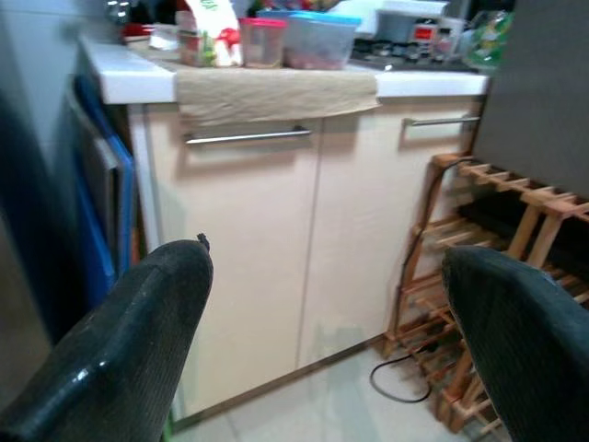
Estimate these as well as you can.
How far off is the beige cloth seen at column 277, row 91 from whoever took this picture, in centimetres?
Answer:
55.5 centimetres
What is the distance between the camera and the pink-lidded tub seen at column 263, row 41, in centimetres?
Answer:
55.9 centimetres
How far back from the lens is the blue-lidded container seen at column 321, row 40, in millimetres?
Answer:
599 millimetres
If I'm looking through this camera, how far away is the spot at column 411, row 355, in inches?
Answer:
44.4 inches
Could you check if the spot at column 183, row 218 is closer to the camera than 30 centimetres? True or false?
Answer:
False
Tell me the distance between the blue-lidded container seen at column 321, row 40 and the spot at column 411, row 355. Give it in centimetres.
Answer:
92.3 centimetres
